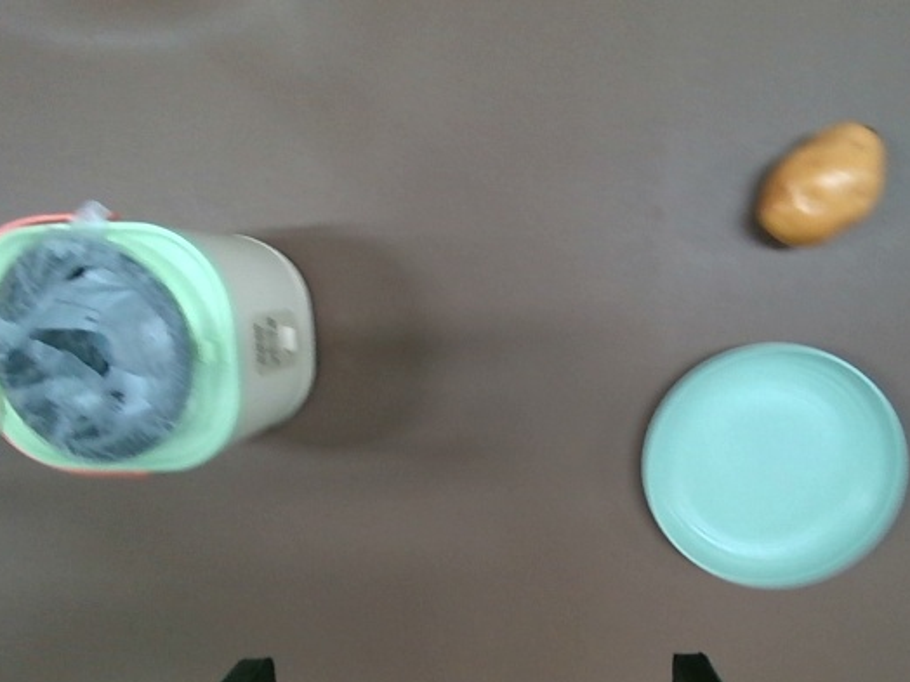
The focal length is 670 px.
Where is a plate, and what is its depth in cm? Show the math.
Location: (778, 465)
Opposite edges: (683, 375), (864, 555)
Size in pixels = √((864 - 683)² + (555 - 375)²) = 255 px
Actual size ≈ 20.7 cm
Distance = focal length × actual size / size in pixels = 670 × 20.7 / 255 = 54.4 cm
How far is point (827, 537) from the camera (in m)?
0.55
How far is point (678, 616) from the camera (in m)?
0.59
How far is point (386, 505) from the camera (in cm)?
60.3
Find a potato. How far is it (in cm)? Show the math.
Location: (820, 184)
Opposite edges: (797, 146), (847, 227)
Size in pixels = √((847 - 797)² + (227 - 146)²) = 95 px
Actual size ≈ 6.7 cm
Distance = focal length × actual size / size in pixels = 670 × 6.7 / 95 = 47.3 cm
